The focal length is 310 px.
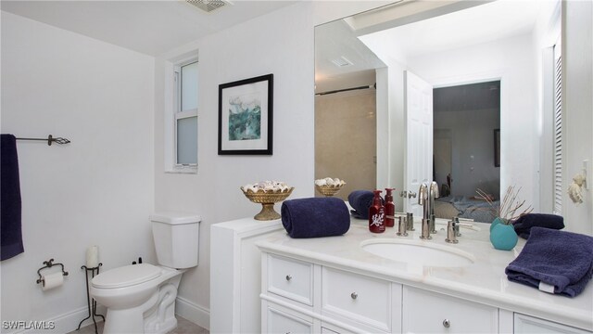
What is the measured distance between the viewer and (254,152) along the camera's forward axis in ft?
6.81

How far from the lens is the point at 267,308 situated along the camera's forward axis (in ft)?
4.41

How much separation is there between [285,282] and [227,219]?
3.53 ft

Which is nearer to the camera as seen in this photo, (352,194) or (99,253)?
(352,194)

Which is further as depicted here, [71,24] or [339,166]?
[71,24]

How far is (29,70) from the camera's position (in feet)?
6.93

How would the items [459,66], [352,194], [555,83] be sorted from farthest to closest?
[352,194] > [459,66] > [555,83]

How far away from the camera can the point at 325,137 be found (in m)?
1.80

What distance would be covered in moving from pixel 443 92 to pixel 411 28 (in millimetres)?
372

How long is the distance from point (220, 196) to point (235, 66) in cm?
95

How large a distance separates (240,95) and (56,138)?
1394 millimetres

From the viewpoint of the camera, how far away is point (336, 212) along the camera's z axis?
1.44 metres

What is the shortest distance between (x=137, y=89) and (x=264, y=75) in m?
1.39

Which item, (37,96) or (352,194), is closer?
(352,194)

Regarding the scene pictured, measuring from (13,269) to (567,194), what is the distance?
3.08m

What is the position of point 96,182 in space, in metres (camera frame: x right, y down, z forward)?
(-1.61, 0.12, 2.48)

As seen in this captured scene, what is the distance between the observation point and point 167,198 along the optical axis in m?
2.73

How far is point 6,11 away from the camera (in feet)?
6.56

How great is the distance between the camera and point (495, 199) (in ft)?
4.53

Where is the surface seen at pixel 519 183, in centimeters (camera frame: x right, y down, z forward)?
(96, 7, 132)

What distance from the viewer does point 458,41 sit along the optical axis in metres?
1.44

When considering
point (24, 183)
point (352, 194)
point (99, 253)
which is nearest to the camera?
point (352, 194)

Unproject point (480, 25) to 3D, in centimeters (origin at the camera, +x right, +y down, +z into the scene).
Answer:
(83, -64, 139)
